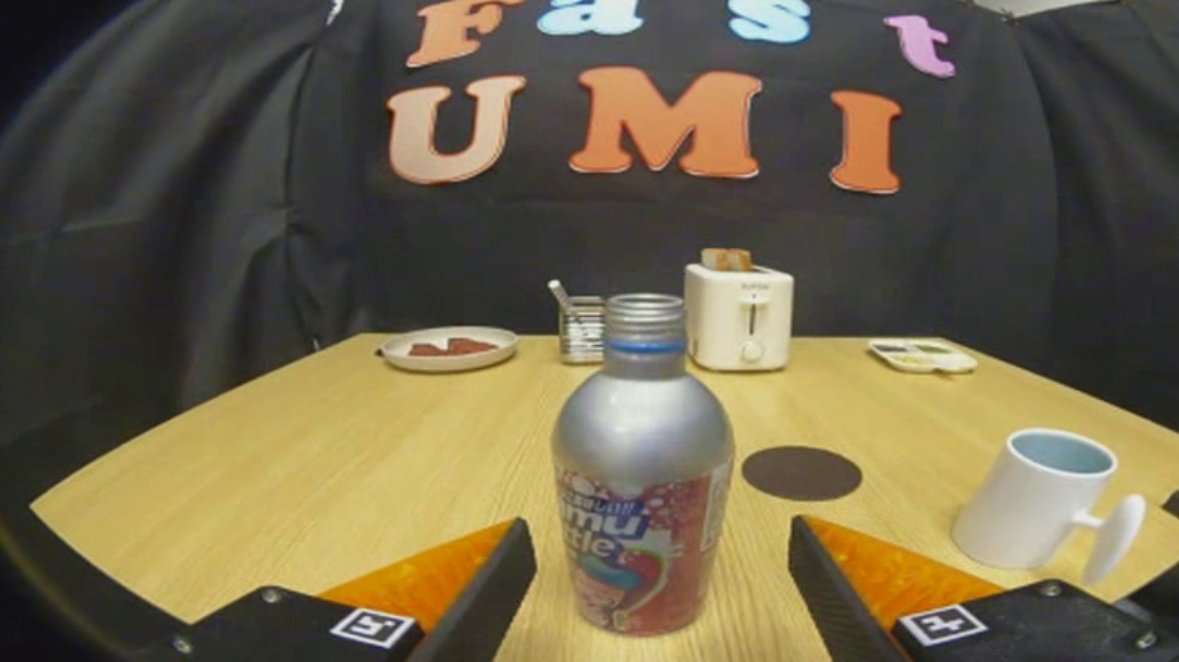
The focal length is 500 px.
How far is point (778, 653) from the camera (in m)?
0.18
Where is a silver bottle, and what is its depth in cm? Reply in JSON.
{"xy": [641, 472], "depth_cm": 16.0}
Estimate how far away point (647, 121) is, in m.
0.73
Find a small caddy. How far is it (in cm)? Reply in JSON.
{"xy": [580, 328], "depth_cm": 65.0}
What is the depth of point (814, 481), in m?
0.34
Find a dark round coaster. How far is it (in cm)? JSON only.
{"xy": [801, 474], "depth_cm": 34.9}
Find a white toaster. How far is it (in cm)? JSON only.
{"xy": [741, 314], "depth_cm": 61.0}
